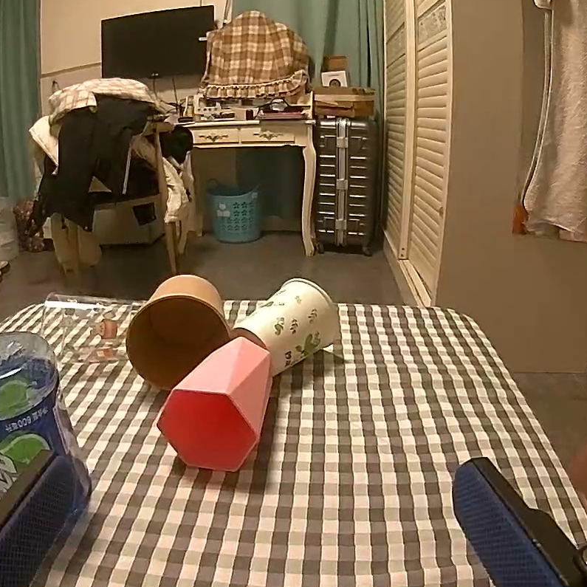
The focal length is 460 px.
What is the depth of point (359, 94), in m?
2.035
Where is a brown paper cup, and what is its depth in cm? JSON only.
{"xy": [177, 336], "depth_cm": 40.5}
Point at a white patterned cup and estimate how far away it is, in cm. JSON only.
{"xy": [292, 328], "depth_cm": 37.8}
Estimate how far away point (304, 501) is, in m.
0.266
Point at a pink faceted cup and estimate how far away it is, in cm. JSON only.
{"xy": [218, 410], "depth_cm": 27.3}
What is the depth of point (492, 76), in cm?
92.7
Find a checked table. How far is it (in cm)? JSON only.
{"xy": [340, 530], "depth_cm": 24.3}
